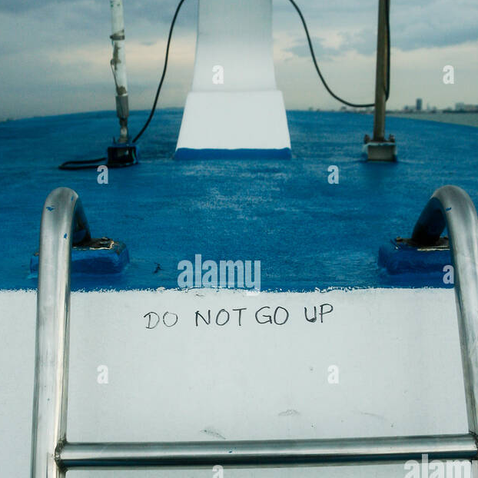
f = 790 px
the stainless steel ladder camera distance: 590 mm.
the blue base block at (92, 262) or the ladder rung farther away: The blue base block.
lens-to-point (275, 408) distance: 744 mm.
viewer distance to point (256, 102): 2321 mm.
point (367, 314) distance from viewpoint: 750 mm.
